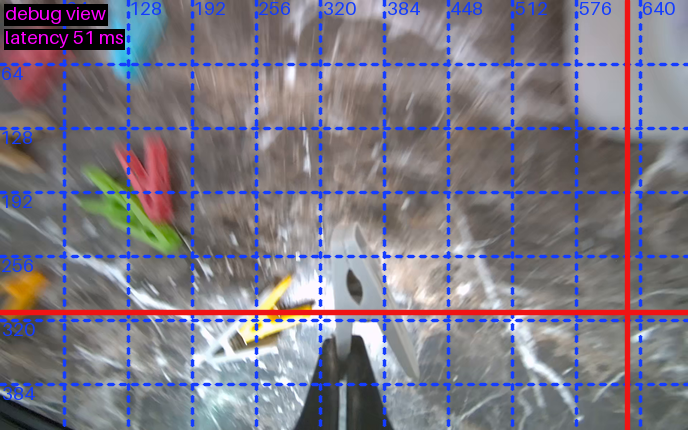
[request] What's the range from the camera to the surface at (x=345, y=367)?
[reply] 7.8 centimeters
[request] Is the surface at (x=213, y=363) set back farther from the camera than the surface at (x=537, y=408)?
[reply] yes
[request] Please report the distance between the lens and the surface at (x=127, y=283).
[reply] 20.4 centimeters
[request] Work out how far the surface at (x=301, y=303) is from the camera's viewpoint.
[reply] 18.5 centimeters
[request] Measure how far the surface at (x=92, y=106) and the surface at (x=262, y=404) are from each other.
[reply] 26.2 centimeters
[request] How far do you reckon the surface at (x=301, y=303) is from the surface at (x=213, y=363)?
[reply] 9.5 centimeters
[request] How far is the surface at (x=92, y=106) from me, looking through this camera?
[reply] 18.9 centimeters
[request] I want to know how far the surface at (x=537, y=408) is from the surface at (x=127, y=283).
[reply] 33.1 centimeters
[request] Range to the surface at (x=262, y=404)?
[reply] 20.0 centimeters
